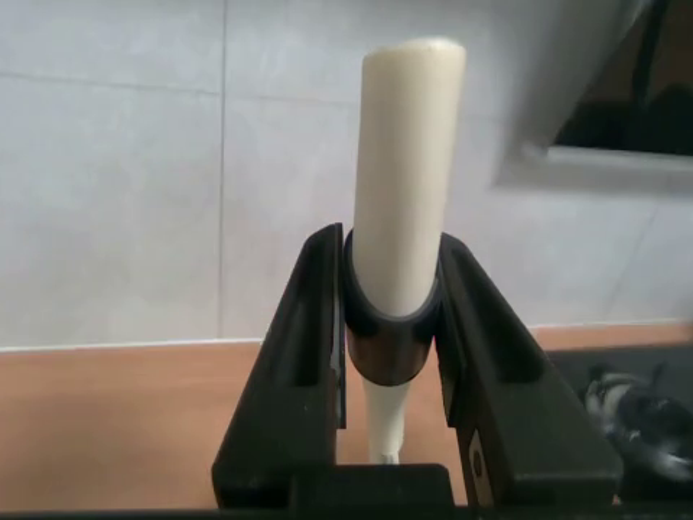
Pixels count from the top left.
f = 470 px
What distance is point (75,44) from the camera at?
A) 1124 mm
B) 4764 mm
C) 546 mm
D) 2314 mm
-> C)
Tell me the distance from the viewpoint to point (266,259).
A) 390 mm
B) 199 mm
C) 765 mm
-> C)
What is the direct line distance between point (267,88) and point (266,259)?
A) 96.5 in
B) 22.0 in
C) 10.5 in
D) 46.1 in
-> C)
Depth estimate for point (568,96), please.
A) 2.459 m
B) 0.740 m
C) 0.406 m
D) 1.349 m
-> B)
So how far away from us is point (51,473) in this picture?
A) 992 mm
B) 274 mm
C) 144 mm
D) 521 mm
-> D)
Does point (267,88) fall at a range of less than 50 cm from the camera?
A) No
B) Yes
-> A)
